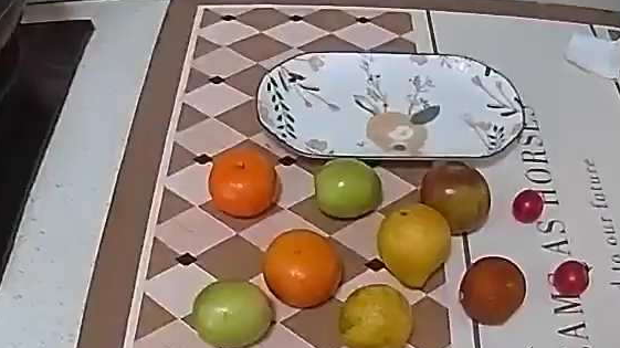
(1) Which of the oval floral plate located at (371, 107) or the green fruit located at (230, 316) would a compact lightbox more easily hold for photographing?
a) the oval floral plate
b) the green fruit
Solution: b
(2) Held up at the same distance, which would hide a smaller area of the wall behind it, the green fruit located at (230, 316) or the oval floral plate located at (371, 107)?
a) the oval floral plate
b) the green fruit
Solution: b
